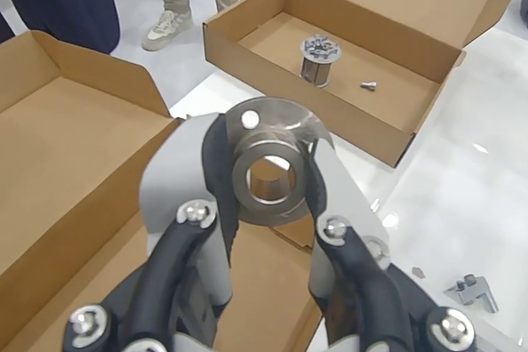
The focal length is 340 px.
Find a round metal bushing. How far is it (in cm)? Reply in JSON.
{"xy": [279, 130], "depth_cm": 13.5}
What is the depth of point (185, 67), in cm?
141.3
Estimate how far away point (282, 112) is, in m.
0.14
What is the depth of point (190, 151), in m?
0.11
